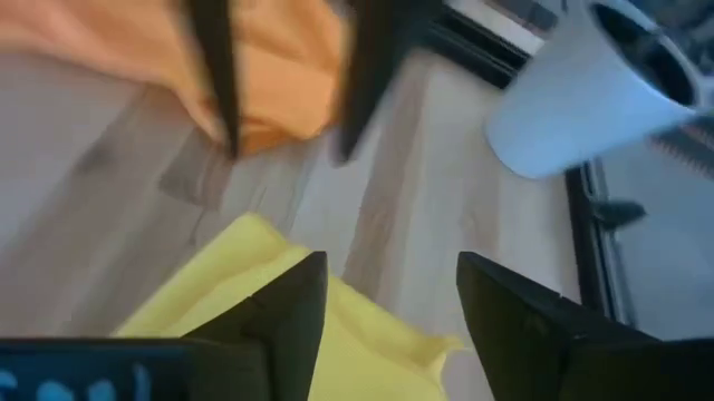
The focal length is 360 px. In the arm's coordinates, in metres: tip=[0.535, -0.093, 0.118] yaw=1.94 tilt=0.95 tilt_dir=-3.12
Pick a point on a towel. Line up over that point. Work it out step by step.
Towel: pixel (368, 345)
Spot straight below the gripper: (278, 332)
Gap right in the picture ≈ 0.052 m
Gap up in the picture ≈ -0.006 m
Picture right, in the arm's axes = (cos(yaw), sin(yaw)) = (cos(1.94), sin(1.94)) = (-0.361, 0.933)
Picture up, in the arm's axes = (-sin(yaw), cos(yaw)) = (-0.933, -0.361)
Move = gap right × picture right + gap up × picture up = 0.052 × (-0.361, 0.933) + (-0.006) × (-0.933, -0.361) = (-0.013, 0.051) m
New position = tip + move = (0.535, -0.093) + (-0.013, 0.051) = (0.522, -0.042) m
Length of the move = √((-0.013)² + 0.051²) = 0.053 m
Lined up before the move (within 0.02 m)? 0.053 ≥ 0.02, so no
